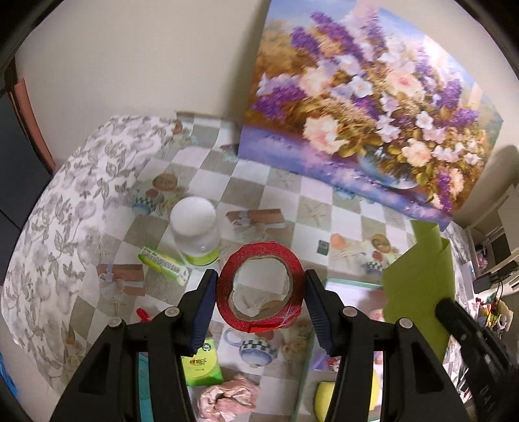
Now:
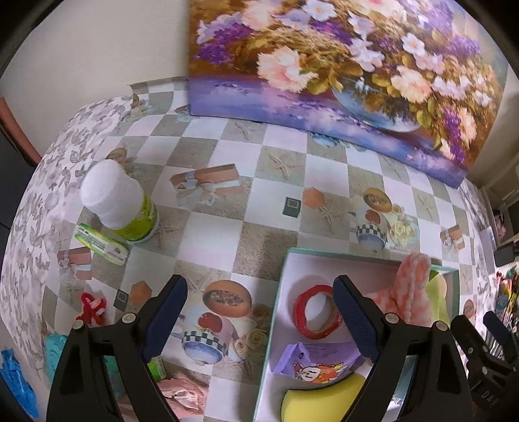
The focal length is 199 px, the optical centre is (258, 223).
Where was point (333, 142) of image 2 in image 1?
[351, 196]
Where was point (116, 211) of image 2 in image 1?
[204, 242]
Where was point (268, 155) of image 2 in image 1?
[304, 204]
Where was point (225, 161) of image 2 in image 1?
[272, 205]
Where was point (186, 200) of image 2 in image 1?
[242, 235]
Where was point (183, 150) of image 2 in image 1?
[235, 190]
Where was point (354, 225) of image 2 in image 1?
[364, 262]
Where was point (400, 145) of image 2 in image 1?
[400, 199]
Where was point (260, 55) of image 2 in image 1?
[307, 119]
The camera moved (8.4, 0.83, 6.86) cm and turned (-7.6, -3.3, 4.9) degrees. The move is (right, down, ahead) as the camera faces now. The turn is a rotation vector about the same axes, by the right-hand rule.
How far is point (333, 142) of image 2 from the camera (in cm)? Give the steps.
Match in image 1: (351, 196)
Lens distortion: too large to triangulate
Depth by eye ≈ 28.8 cm
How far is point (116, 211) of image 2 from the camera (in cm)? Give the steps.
Match in image 1: (204, 242)
Lens distortion: too large to triangulate
Depth by eye ≈ 14.7 cm
